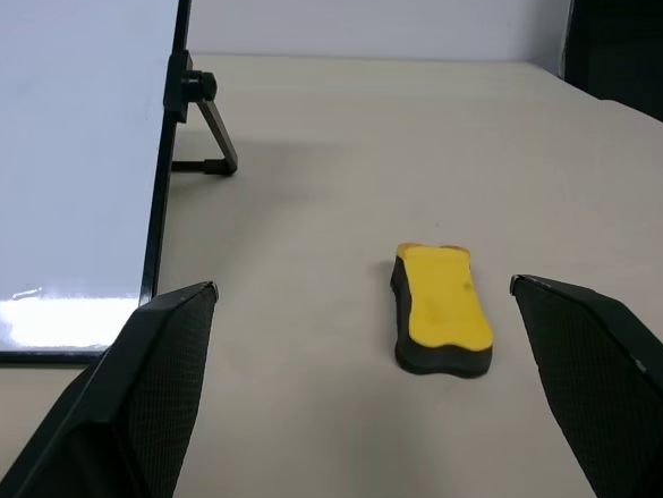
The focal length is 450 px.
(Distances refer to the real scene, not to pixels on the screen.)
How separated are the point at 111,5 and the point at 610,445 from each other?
0.885 ft

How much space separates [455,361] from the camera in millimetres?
184

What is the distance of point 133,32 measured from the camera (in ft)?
0.729

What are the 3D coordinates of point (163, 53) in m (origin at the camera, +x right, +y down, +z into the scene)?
(-0.084, -0.097, 0.221)

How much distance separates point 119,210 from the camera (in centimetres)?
19.4

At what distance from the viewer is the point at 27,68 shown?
0.691ft

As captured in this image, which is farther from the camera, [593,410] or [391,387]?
[391,387]

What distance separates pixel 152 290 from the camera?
0.611 feet

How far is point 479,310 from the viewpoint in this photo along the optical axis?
0.199 meters

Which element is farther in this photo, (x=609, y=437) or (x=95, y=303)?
(x=95, y=303)

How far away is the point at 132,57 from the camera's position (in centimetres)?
21.8

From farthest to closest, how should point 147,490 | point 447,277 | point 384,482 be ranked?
point 447,277 > point 384,482 > point 147,490

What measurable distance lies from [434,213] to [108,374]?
0.261 m

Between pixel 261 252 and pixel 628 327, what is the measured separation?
19.6 cm

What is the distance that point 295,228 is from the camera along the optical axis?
26.9 cm

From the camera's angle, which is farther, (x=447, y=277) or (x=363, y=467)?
(x=447, y=277)

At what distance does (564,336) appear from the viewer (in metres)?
0.083

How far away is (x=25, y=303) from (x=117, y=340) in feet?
0.469

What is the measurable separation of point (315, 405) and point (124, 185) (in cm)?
12.8

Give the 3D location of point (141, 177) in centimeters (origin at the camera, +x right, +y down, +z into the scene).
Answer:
(-8.7, -3.2, 20.1)

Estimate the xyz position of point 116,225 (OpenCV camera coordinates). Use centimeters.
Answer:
(-9.4, -1.0, 19.2)

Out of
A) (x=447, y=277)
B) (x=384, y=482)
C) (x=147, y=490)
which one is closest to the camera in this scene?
(x=147, y=490)

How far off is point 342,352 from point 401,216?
0.123m
